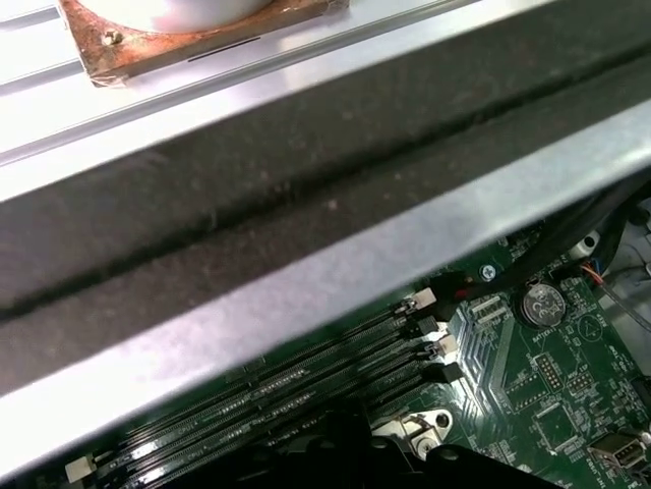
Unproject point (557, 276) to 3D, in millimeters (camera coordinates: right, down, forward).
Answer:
(112, 13, 192)

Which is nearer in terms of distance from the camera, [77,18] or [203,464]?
[203,464]

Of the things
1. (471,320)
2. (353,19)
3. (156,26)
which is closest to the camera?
(471,320)

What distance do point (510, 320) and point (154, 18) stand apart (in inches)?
9.37

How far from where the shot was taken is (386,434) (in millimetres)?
166

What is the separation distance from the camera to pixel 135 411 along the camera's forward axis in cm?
2.8

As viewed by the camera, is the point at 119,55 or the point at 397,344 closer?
the point at 397,344

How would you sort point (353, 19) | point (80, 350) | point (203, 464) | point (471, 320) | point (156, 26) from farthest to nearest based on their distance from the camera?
point (353, 19) → point (156, 26) → point (471, 320) → point (203, 464) → point (80, 350)

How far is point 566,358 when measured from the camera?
184 millimetres

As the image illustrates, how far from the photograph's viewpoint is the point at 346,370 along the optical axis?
6.76 inches

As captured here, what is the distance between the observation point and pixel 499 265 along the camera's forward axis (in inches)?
7.60

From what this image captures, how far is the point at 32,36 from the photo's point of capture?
8.97 inches

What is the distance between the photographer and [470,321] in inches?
7.27

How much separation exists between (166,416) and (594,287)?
0.690 feet

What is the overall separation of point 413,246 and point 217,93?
0.23 m

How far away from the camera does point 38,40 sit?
0.746ft

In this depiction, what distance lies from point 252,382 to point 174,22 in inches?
7.54

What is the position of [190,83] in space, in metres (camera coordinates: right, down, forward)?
(-0.077, -0.095, 0.228)

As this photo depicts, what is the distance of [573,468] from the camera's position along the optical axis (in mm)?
172

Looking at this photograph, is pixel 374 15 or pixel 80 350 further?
pixel 374 15

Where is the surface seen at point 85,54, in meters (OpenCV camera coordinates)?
(-0.131, -0.106, 0.217)

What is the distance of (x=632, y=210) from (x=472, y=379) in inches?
5.49

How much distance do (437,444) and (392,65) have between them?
16.8 cm
